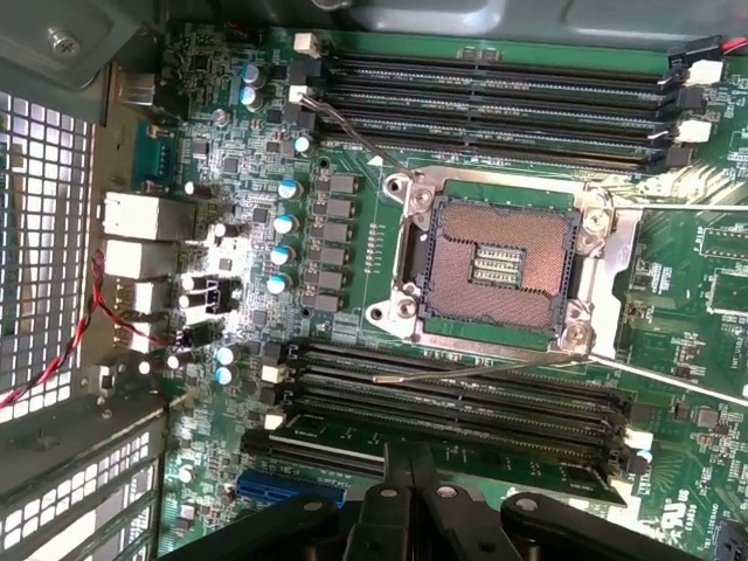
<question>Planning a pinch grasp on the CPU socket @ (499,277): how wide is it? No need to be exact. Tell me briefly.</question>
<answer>Close to 86 millimetres.</answer>
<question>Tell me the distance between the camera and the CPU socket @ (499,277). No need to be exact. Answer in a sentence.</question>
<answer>I'd say 195 millimetres.</answer>
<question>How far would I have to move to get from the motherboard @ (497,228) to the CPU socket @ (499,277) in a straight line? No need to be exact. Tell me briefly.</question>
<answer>About 21 millimetres.</answer>
